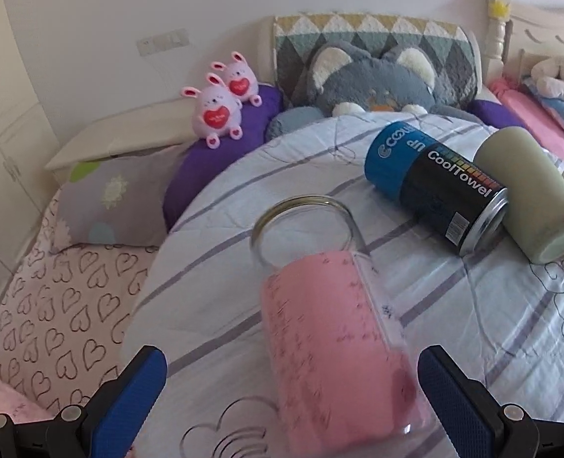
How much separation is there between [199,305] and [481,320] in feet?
0.640

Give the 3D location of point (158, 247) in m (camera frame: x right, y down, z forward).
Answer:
(-0.374, 0.049, 0.864)

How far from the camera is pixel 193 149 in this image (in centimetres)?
66.2

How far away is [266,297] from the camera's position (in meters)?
0.148

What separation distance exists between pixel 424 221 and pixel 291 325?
14.3 centimetres

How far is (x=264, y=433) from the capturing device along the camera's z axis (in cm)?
13.7

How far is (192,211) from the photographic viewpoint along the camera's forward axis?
0.284m

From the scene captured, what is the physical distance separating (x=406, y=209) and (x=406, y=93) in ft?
2.212

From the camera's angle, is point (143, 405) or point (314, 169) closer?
point (143, 405)

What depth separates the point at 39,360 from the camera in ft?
2.059

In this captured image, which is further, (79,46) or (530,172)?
(79,46)

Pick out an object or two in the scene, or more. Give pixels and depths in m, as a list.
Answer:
- heart-print mattress (69, 301): 0.767 m
- pink sleeve (331, 345): 0.111 m
- striped cloth (518, 331): 0.154 m

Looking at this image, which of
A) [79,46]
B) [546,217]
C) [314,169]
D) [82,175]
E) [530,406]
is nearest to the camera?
[530,406]

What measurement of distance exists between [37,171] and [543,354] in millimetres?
2053

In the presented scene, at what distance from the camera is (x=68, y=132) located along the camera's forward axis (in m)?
1.429

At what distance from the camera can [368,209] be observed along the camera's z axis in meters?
0.250

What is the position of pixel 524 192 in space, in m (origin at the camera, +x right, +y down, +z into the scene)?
(0.186, -0.034, 0.178)

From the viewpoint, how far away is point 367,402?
9.3cm
